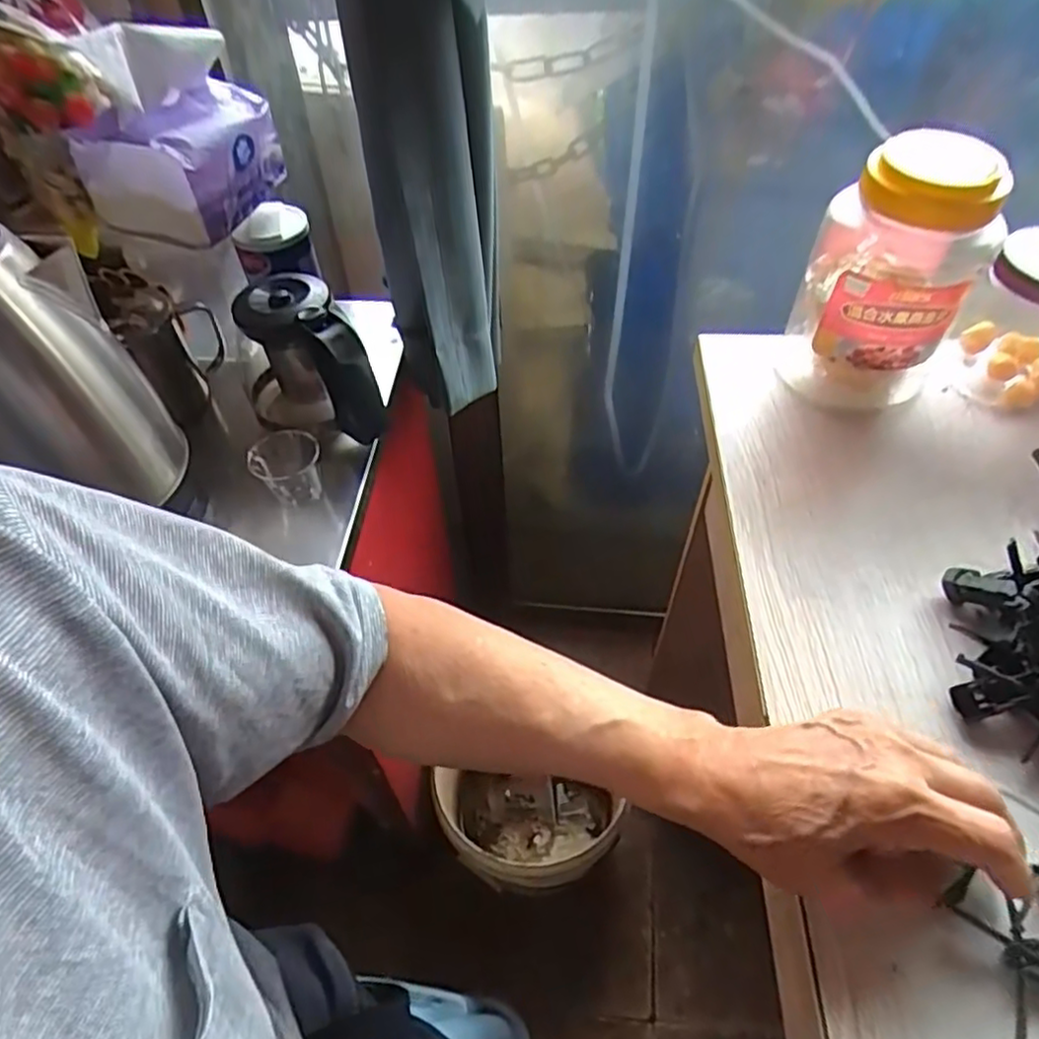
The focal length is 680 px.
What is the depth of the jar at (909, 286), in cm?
49.8
